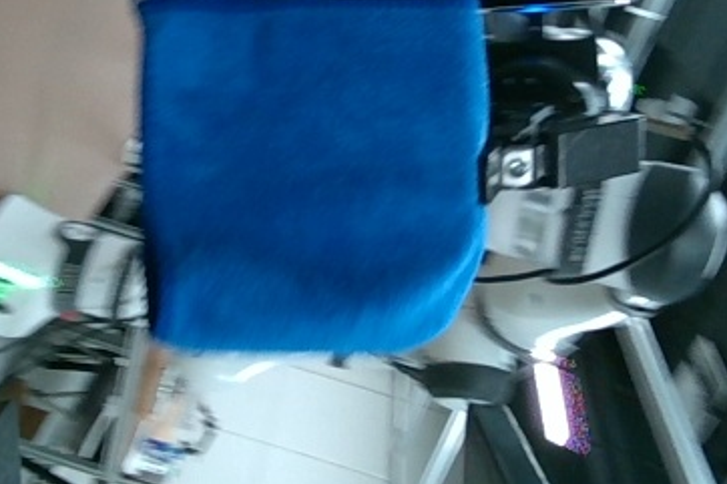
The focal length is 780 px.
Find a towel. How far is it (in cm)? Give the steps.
Location: (316, 169)
Edges: (139, 173), (478, 173)
Span in the image = 478 - 139 = 339 px
Real span: about 8.9 cm
Depth = focal length * real span / span in the image = 780 * 8.9 / 339 = 20.5 cm
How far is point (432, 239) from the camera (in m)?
0.200
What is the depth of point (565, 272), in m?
0.427
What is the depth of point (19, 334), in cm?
109.0
